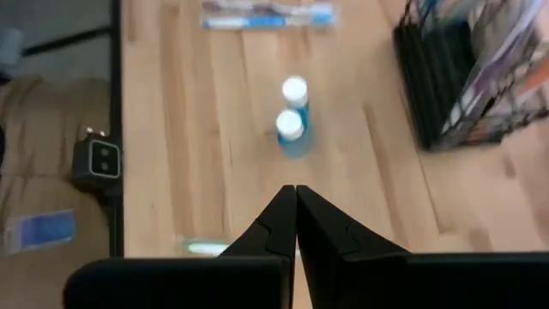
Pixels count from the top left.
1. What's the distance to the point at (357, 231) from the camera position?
~6.9 cm
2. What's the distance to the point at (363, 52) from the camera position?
~33.7 cm
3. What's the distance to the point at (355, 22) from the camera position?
~34.7 cm
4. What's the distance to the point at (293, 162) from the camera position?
~32.5 cm
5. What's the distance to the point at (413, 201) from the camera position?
~29.1 cm
